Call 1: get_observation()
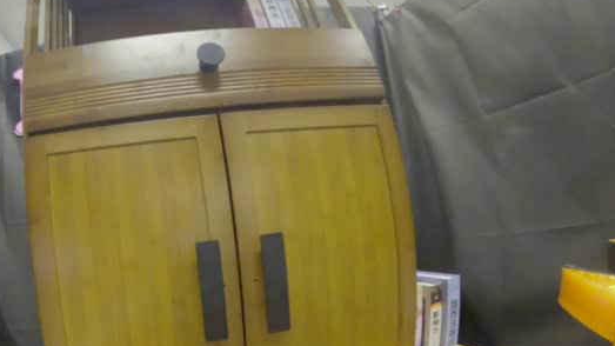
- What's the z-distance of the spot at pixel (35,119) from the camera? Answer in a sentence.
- The spot at pixel (35,119) has a depth from the camera of 47.5 cm.
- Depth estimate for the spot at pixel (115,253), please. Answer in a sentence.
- From the look of it, the spot at pixel (115,253) is 47.5 cm from the camera.
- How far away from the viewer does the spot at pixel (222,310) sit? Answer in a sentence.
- Looking through the camera, the spot at pixel (222,310) is about 48.3 cm away.
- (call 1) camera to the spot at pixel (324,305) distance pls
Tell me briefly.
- The depth of the spot at pixel (324,305) is 55.4 cm.
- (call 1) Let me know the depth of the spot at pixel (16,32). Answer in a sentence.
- The distance between the lens and the spot at pixel (16,32) is 263.6 cm.
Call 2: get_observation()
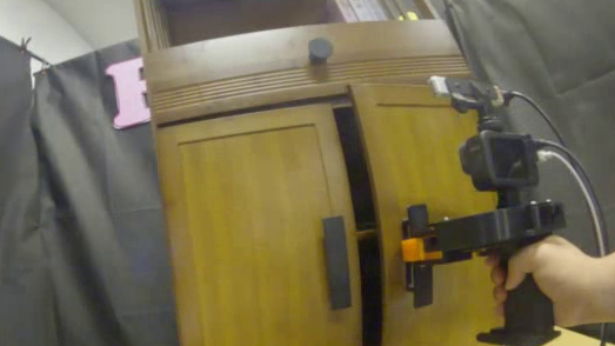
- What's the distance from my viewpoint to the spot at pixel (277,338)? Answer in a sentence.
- Along the camera's viewing axis, the spot at pixel (277,338) is 57.6 cm out.
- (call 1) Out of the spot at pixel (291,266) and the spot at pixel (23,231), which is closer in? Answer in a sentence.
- Depth-wise, of the spot at pixel (291,266) and the spot at pixel (23,231), the nearer is the spot at pixel (291,266).
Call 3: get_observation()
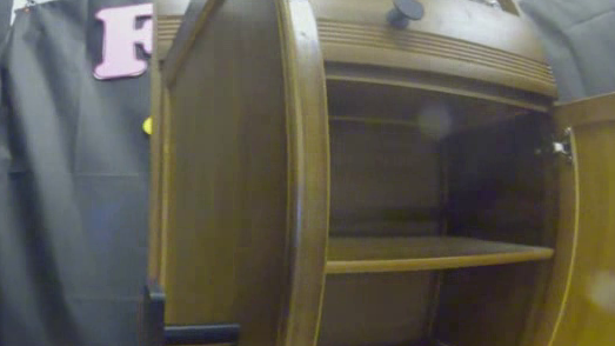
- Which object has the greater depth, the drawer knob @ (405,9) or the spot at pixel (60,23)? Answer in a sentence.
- Of the two, the drawer knob @ (405,9) and the spot at pixel (60,23), the farther is the spot at pixel (60,23).
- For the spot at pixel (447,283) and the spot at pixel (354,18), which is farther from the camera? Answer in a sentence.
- Ranking the spot at pixel (447,283) and the spot at pixel (354,18) by depth, the farther comes out as the spot at pixel (447,283).
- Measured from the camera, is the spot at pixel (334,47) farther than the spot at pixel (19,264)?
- no
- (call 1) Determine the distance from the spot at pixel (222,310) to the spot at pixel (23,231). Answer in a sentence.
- The straight-line distance between the spot at pixel (222,310) and the spot at pixel (23,231) is 106.1 cm.
